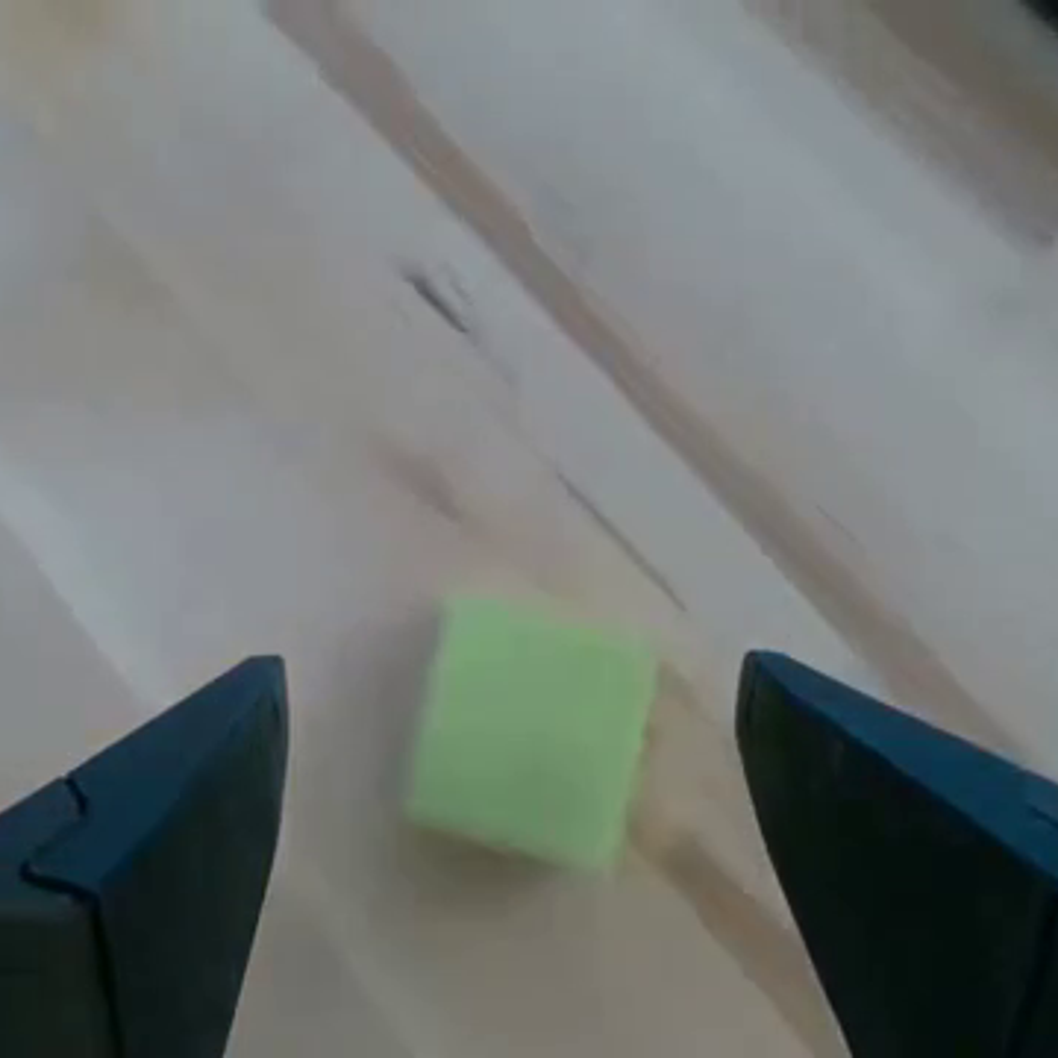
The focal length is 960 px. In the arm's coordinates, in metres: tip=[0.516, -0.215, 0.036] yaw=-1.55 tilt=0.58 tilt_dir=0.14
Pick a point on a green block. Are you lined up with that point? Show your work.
Green block: pixel (542, 686)
Where the gripper would land: (524, 700)
Gap right in the picture ~ 0.002 m
Gap up in the picture ~ 0.002 m
Picture right, in the arm's axes = (cos(yaw), sin(yaw)) = (cos(-1.55), sin(-1.55)) = (0.021, -1.000)
Picture up, in the arm's axes = (-sin(yaw), cos(yaw)) = (1.000, 0.021)
Move = gap right * picture right + gap up * picture up = 0.002 * (0.021, -1.000) + 0.002 * (1.000, 0.021) = (0.002, -0.002) m
Target = tip + move = (0.516, -0.215) + (0.002, -0.002) = (0.518, -0.217) m
Length of the move = sqrt(0.002**2 + (-0.002)**2) = 0.003 m
Lined up (within 0.02 m)? 0.003 < 0.02, so yes
